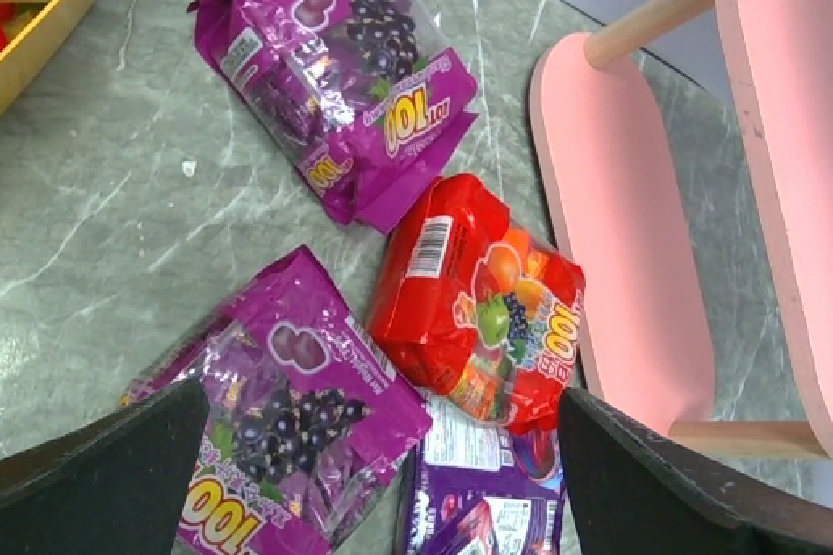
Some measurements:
**Which direction, right or left, would a robot push the purple bag seen at [320, 34] to get it to the red candy bag seen at [478, 305]?**
right

**To bring the purple bag seen at [320, 34] over to the red candy bag seen at [478, 305], does the robot need to move it down or up in the image?**
down

